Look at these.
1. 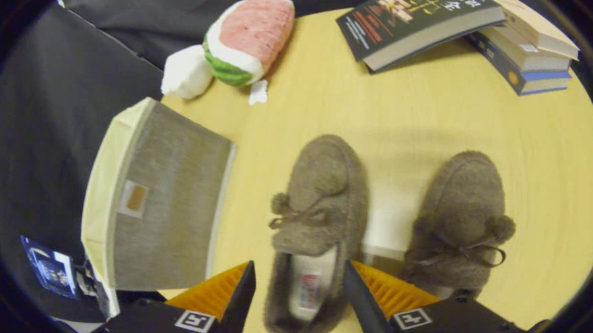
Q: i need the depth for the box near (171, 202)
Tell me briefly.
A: The box near (171, 202) sits about 9.1 inches away.
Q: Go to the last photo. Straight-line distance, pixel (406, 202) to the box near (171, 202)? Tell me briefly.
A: Close to 10.6 inches.
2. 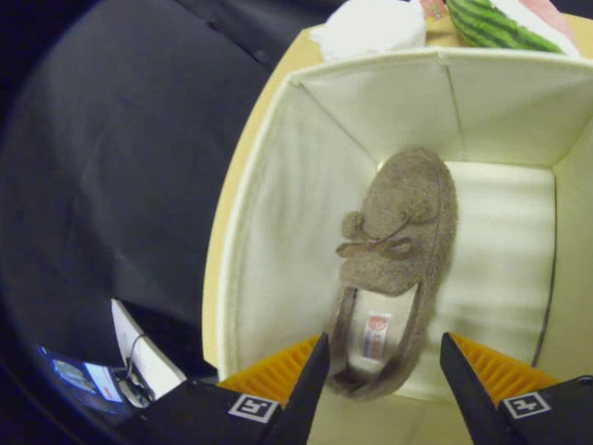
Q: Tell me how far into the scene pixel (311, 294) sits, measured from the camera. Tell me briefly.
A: 7.3 inches from the camera.
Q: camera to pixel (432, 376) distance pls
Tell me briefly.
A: Roughly 7.3 inches.
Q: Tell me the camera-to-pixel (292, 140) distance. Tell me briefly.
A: Its depth is about 6.5 inches.
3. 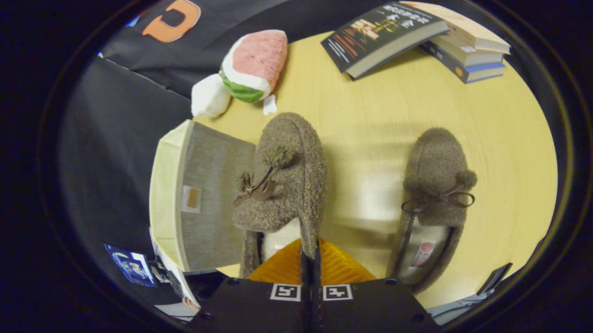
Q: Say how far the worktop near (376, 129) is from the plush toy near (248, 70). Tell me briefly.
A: The distance is about 11.7 inches.
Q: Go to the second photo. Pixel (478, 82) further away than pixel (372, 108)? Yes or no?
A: No
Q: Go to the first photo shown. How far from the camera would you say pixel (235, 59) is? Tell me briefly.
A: 11.9 inches from the camera.
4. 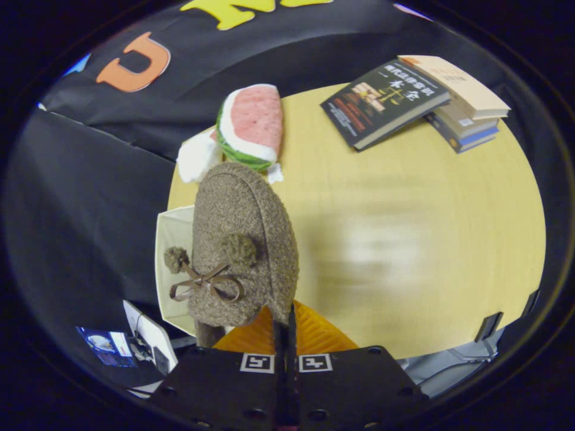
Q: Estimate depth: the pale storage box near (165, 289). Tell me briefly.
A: Looks like 12.7 inches.
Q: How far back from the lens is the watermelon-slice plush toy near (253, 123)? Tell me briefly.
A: 14.6 inches.
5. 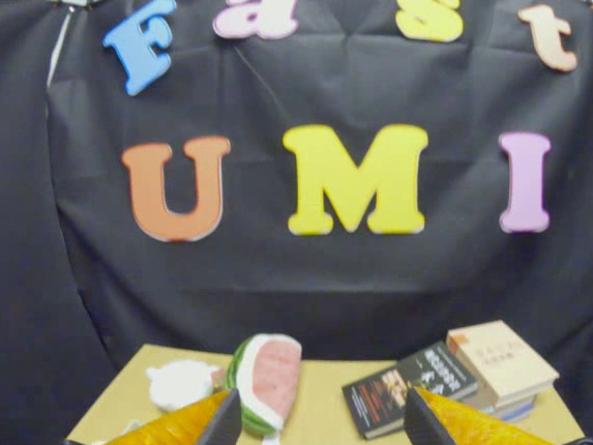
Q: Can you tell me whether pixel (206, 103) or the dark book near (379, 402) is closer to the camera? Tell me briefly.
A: The dark book near (379, 402), by the look of it.
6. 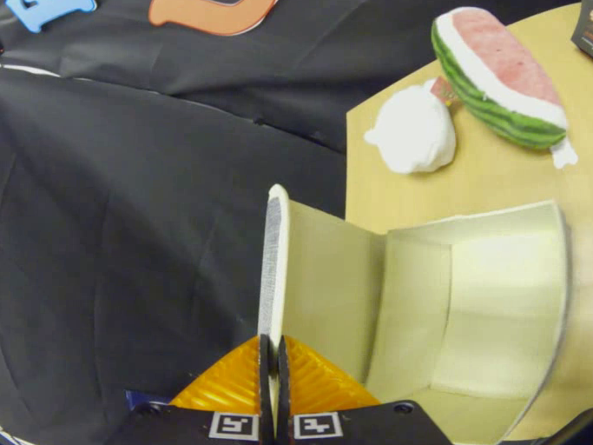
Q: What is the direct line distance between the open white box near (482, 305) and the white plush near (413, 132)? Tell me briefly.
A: It comes to 12.4 inches.
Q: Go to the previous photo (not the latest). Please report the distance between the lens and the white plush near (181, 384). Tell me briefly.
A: It's 24.1 inches away.
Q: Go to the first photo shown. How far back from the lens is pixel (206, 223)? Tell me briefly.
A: The depth is 11.1 inches.
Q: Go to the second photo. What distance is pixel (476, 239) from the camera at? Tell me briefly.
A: It's about 7.6 inches away.
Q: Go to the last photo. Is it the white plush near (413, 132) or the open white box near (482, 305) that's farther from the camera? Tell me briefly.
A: the white plush
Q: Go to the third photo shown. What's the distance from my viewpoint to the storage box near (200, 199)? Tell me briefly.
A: Looks like 8.7 inches.
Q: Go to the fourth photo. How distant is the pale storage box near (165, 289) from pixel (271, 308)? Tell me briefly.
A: Close to 13.6 inches.
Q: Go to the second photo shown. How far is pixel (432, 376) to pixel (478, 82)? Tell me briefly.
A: ~10.7 inches
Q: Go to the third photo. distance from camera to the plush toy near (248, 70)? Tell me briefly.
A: Somewhere near 12.1 inches.
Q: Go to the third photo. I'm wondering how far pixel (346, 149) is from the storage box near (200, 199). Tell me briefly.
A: Roughly 9.4 inches in a straight line.
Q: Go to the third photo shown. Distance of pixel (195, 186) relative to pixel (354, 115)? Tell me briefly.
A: My estimate is 11.0 inches.
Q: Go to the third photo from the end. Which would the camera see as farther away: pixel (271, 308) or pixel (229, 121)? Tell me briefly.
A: Pixel (229, 121) is more distant.
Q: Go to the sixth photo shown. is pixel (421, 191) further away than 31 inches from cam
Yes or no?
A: No
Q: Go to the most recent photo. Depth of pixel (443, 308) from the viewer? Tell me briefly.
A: It's roughly 13.4 inches from the lens.
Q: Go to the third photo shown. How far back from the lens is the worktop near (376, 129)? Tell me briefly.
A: The camera is 9.5 inches from the worktop near (376, 129).
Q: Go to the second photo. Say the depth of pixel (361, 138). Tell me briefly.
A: The depth is 8.6 inches.
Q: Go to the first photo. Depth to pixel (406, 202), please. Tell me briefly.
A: That's 7.9 inches.
